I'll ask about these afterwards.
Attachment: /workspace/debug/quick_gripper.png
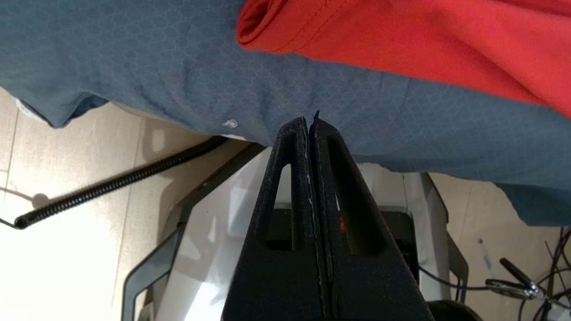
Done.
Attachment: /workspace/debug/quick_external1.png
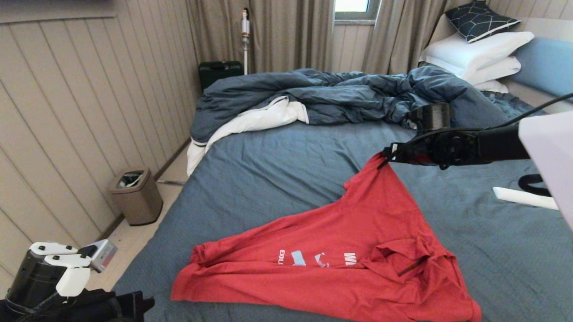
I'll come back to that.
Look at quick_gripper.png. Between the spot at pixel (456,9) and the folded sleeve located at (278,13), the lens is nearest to the folded sleeve located at (278,13).
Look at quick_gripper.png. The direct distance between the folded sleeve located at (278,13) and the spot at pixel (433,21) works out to eighty-nine millimetres.
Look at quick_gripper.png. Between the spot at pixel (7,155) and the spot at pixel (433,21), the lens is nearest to the spot at pixel (433,21).
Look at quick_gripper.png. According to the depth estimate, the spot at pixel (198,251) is five hundred thirty-four millimetres from the camera.
